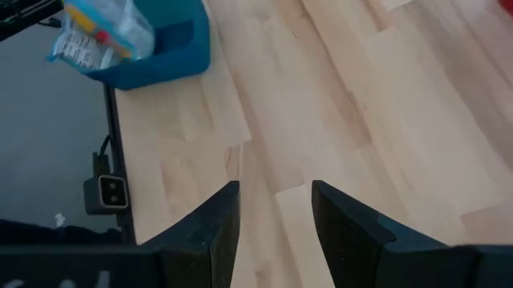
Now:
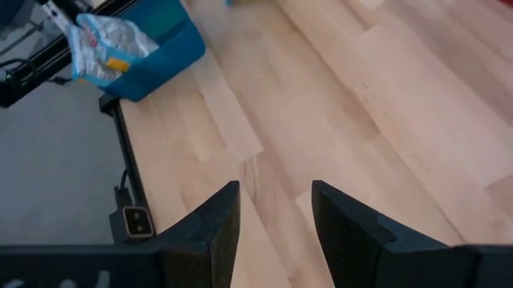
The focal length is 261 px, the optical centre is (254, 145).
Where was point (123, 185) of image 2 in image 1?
[103, 151]
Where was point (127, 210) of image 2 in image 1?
[103, 179]
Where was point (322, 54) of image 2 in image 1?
[329, 47]
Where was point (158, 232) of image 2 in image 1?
[133, 205]
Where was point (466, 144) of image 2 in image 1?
[453, 168]
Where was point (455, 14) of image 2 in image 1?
[473, 29]
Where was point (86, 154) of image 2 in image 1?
[73, 104]
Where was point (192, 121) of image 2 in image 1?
[183, 95]
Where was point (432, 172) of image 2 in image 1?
[414, 190]
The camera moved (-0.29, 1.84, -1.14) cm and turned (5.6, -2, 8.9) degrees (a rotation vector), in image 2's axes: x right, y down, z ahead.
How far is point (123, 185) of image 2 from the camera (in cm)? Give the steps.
Match in image 1: (103, 151)
Lens distortion: small
Without the rotation = (103, 151) rotated by (-5.6, 2, -8.9) degrees = (118, 199)
Parallax in y = 199 − 185 = 14 px
Pixels from centre = 199 − 145 = 54 px
Depth = (focal length × move down − pixels from centre × move ahead) / parallax = (261 × 1.84 − 54 × (-1.14)) / 14 = (480.24 − (-61.56)) / 14 = 541.8 / 14 = 38.7 cm
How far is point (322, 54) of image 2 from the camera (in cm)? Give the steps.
Match in image 1: (329, 47)
Lens distortion: small
Without the rotation = (329, 47) rotated by (-5.6, 2, -8.9) degrees = (322, 64)
Parallax in y = 64 − 54 = 10 px
Pixels from centre = 64 − 145 = -81 px
Depth = (focal length × move down − pixels from centre × move ahead) / parallax = (261 × 1.84 − (-81) × (-1.14)) / 10 = (480.24 − 92.34) / 10 = 387.9 / 10 = 38.8 cm
